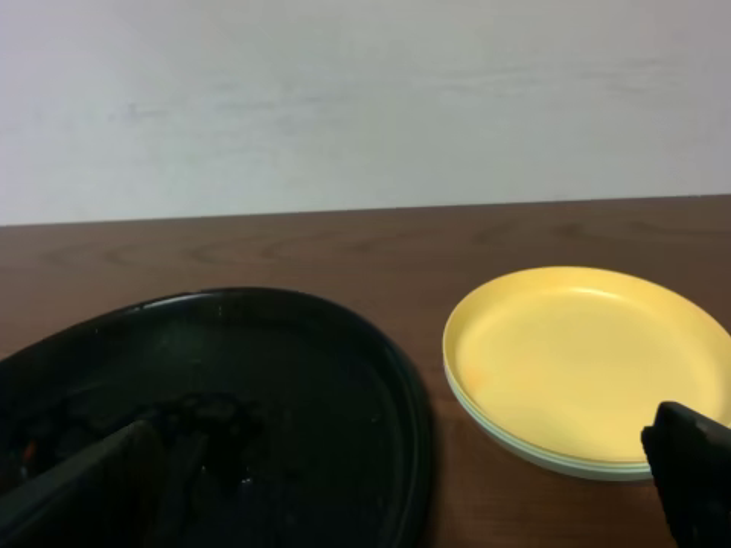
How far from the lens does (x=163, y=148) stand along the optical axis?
2.039 ft

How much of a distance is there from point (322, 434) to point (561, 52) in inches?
17.48

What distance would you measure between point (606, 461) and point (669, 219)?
36.5cm

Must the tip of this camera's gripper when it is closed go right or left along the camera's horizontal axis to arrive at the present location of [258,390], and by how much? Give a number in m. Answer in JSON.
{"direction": "left", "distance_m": 0.082}

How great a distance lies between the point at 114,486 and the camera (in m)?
0.083

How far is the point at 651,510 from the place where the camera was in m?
0.245

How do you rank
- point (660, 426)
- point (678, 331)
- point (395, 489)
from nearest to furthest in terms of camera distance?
point (660, 426) < point (395, 489) < point (678, 331)

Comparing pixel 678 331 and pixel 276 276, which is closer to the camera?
pixel 678 331

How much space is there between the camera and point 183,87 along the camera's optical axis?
0.578m

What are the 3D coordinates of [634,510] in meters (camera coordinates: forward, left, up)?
(0.246, -0.139, -0.122)

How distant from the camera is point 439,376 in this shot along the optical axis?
1.154 ft

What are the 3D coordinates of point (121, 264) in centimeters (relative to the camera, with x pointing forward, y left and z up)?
(58.3, 28.1, 1.1)

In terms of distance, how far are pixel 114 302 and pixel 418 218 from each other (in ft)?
1.109

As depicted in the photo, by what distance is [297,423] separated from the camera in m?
0.330

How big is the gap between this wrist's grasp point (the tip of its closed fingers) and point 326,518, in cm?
19.9

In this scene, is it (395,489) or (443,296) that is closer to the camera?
(395,489)

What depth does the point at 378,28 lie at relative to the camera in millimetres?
513

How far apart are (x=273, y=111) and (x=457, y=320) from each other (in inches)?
14.01

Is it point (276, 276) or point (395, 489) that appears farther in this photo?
point (276, 276)

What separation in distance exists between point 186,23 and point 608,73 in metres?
0.454

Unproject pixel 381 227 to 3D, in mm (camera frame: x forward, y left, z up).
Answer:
(581, -20, 54)

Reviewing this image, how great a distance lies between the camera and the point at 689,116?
51.2 centimetres

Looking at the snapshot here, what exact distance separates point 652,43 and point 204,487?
1.840 feet

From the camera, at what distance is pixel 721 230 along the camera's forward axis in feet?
1.565

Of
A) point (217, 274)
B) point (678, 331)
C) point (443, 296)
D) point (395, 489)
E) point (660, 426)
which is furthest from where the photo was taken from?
point (217, 274)

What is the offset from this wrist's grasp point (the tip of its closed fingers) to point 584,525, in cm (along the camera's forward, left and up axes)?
(14.9, -10.6, -9.4)

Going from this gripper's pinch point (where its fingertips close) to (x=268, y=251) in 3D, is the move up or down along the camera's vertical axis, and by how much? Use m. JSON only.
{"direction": "up", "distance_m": 0.059}
